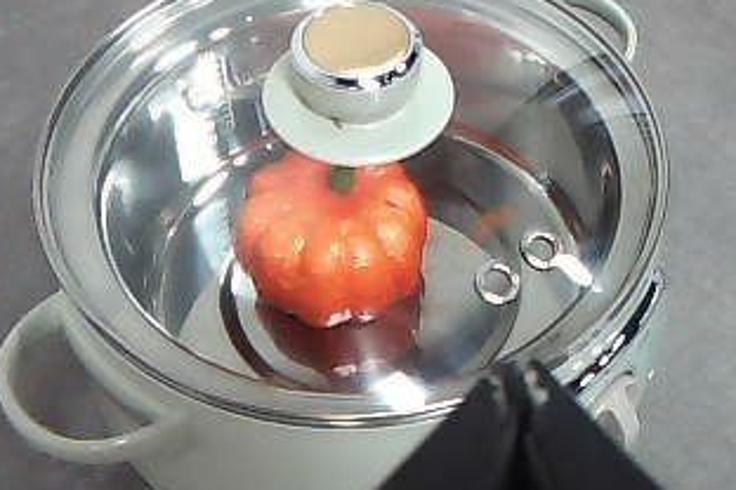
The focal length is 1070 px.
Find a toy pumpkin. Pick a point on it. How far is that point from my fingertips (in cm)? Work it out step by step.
Where the fingertips would meet: pixel (517, 396), depth ≈ 13.3 cm
Toy pumpkin: pixel (336, 243), depth ≈ 43.3 cm
Ahead = object depth − fingertip depth = 43.3 − 13.3 = 30.0 cm
Right of the fingertips ≈ -7.3 cm
Down from the fingertips ≈ -0.1 cm
Distance = √(ahead² + right² + down²) = √(30.0² + (-7.3)² + (-0.1)²) = 30.9 cm
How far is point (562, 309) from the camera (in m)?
0.427
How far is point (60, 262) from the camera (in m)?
0.377
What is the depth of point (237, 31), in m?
0.471
